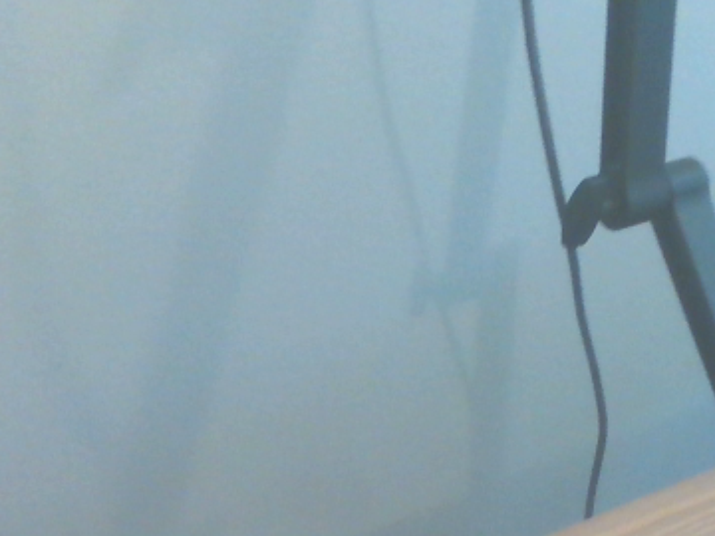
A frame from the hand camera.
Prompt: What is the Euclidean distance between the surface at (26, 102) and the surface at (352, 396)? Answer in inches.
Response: 10.8 in

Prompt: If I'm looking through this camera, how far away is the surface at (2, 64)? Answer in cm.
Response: 52.5 cm

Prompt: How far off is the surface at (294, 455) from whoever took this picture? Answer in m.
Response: 0.720 m

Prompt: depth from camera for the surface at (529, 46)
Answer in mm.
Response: 532 mm

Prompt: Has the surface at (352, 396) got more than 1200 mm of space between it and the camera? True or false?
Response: false

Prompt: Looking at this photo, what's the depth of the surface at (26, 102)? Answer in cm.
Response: 53.7 cm

